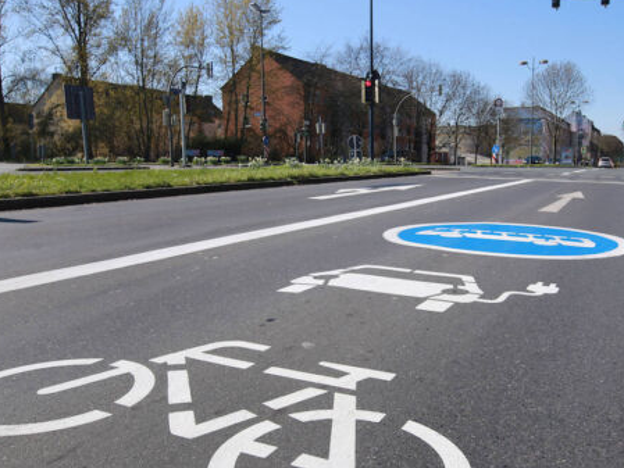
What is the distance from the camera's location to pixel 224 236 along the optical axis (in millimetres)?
7423

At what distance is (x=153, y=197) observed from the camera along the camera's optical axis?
13495 millimetres

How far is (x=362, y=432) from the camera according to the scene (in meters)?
2.29

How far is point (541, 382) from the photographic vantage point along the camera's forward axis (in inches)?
109

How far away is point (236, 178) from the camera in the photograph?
17.0 meters

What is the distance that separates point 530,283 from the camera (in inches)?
193

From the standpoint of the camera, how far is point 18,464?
7.05ft

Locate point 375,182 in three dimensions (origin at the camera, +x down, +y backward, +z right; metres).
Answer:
(-1.83, -21.17, 2.31)

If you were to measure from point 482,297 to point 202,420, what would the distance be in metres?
2.66

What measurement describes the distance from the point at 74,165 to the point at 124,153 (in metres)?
27.3

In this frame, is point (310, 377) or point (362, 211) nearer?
point (310, 377)

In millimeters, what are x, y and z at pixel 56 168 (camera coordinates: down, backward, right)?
(-2861, -27876, -11239)

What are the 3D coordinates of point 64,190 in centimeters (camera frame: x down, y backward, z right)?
(-82, -1213, -475)

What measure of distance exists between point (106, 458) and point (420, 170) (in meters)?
30.4

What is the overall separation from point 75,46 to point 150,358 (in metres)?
45.2

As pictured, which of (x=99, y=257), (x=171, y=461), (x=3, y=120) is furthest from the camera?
(x=3, y=120)

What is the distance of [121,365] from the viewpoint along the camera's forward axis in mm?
3054

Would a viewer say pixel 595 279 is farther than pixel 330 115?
No

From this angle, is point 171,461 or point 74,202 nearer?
point 171,461

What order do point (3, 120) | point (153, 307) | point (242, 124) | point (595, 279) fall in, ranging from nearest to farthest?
point (153, 307)
point (595, 279)
point (3, 120)
point (242, 124)

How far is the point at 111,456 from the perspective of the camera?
2171mm

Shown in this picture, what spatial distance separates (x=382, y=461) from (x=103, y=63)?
4774 cm

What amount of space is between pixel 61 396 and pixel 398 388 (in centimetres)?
149
